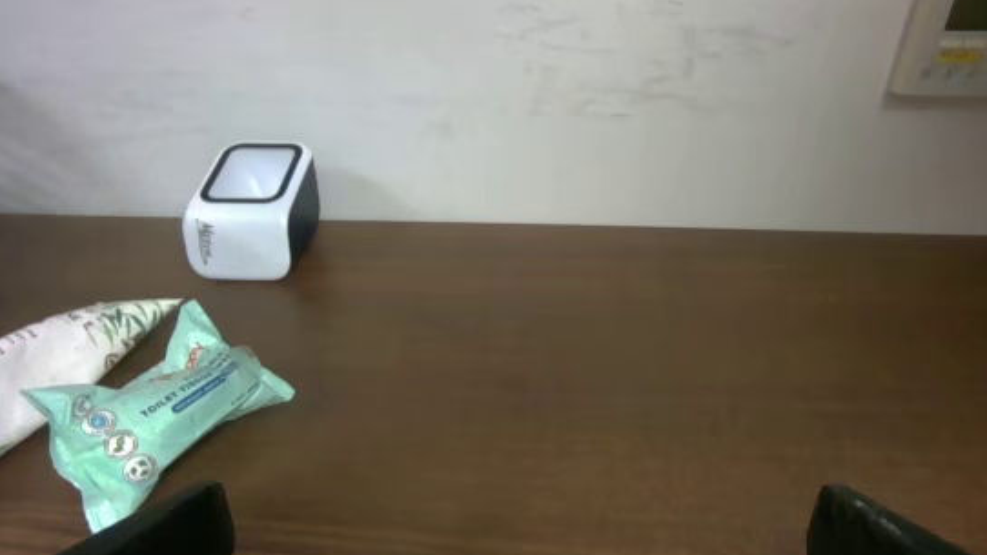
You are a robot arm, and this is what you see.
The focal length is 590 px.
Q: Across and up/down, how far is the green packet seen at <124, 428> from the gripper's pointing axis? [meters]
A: It's 0.196 m to the left and 0.110 m down.
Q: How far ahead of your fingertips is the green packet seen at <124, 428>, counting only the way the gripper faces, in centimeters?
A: 16.5 cm along the approach axis.
